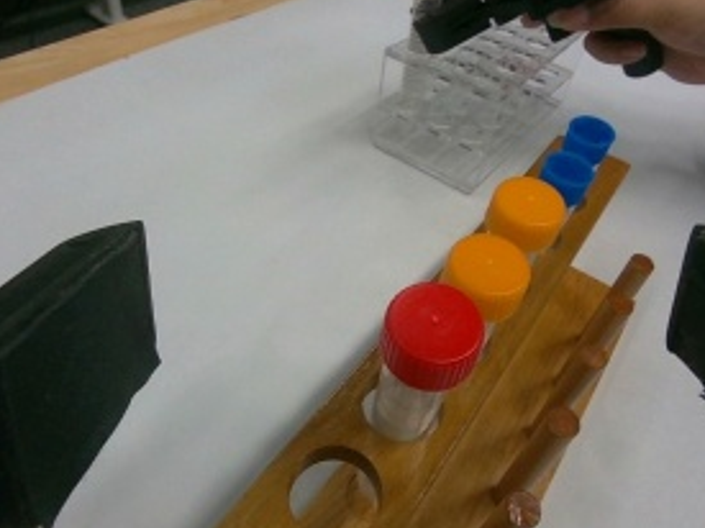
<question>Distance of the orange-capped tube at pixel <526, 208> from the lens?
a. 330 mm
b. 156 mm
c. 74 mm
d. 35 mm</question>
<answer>b</answer>
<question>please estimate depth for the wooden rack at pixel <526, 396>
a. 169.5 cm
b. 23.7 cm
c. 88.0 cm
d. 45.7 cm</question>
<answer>b</answer>
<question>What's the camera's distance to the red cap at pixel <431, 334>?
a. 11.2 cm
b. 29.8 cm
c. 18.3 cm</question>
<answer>a</answer>
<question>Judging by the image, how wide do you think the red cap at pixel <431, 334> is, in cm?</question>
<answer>1.9 cm</answer>
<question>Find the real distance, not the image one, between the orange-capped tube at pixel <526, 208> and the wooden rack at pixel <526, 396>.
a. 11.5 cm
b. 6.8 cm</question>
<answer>a</answer>
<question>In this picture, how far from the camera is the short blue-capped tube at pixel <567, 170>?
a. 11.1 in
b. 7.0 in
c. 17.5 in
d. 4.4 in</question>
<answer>b</answer>
